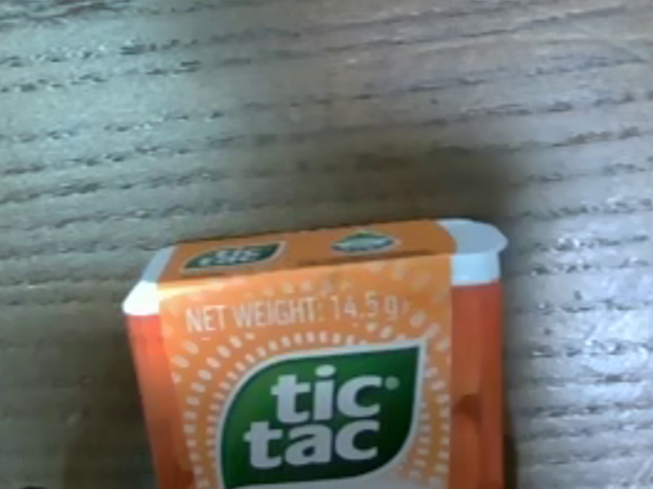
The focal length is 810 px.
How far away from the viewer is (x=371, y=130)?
0.092 metres

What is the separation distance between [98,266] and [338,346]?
0.032 meters

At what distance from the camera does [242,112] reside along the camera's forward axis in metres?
0.091

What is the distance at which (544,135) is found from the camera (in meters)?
0.093

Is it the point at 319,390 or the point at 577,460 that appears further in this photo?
the point at 577,460

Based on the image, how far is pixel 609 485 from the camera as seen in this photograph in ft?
0.340

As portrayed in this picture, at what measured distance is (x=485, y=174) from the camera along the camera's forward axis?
0.094m

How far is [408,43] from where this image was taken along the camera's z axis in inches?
3.54

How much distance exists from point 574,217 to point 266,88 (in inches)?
1.51

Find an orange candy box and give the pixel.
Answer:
(326, 470)

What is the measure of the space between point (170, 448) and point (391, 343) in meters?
0.026

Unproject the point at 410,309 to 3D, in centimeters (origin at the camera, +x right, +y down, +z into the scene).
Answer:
(0.8, 0.6, 8.1)

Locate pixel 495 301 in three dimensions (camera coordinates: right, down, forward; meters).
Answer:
(0.017, 0.006, 0.083)

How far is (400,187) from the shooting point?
0.094 meters

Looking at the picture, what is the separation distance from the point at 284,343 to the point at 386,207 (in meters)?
0.022

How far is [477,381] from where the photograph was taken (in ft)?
0.276
